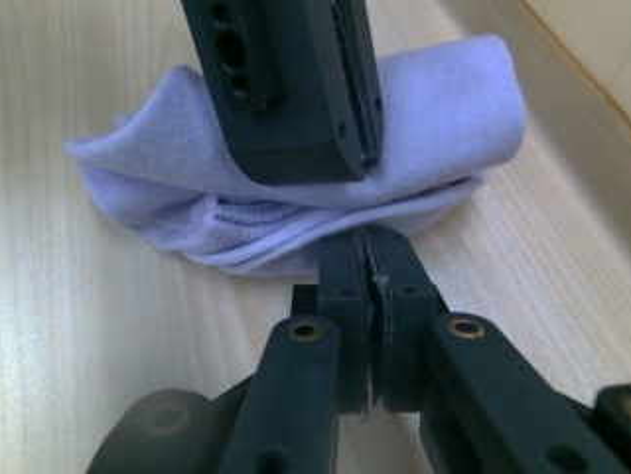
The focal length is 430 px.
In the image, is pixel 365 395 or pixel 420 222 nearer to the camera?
pixel 365 395

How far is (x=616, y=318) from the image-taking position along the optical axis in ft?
0.348

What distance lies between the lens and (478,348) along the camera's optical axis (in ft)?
0.202

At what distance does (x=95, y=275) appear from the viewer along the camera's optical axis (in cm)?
12.0

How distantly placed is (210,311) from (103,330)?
0.029 meters

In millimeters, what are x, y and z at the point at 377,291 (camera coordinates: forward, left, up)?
(75, -11, -9)

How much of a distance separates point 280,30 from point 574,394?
0.101m

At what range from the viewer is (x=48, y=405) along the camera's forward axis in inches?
4.15

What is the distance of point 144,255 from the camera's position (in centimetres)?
12.2

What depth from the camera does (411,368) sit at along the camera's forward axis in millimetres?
72

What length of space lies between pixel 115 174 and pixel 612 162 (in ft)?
0.447

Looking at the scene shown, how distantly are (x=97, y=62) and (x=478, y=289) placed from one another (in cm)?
15.3

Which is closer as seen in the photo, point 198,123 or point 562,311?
point 198,123

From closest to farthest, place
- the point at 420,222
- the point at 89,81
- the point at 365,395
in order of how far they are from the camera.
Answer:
1. the point at 365,395
2. the point at 420,222
3. the point at 89,81

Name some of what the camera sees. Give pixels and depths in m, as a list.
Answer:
- cloth [298, 212]: 0.092 m

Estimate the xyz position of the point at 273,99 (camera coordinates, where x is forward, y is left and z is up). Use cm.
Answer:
(7.3, 0.7, 2.3)

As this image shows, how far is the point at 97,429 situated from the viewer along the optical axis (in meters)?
0.102

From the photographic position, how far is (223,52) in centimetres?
7.1
